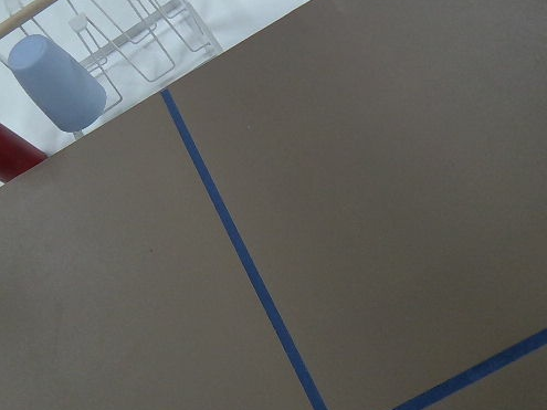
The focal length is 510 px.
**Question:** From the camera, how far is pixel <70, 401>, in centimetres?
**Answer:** 48.4 centimetres

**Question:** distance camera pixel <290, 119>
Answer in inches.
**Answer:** 20.8 inches

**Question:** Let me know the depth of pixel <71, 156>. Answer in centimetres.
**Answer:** 58.0 centimetres

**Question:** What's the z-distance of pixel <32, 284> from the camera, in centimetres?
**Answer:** 53.7 centimetres

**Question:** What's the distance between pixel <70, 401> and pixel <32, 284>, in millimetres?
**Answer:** 132 millimetres

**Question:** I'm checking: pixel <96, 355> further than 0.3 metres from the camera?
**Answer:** yes

